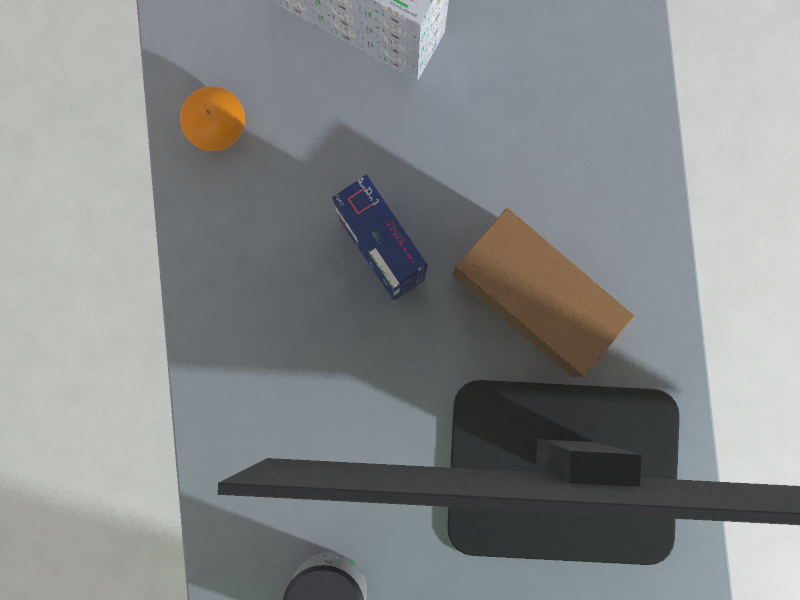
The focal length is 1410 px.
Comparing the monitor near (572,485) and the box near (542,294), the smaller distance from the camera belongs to the monitor.
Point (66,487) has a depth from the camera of 2.3 m.
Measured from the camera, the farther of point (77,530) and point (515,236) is point (77,530).
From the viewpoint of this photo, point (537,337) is 1.3 m away.
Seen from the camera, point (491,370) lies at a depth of 1.4 m.
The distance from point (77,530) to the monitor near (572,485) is 1.4 m.
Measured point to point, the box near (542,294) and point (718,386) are 1.1 m apart.
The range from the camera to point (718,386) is 2.3 m.
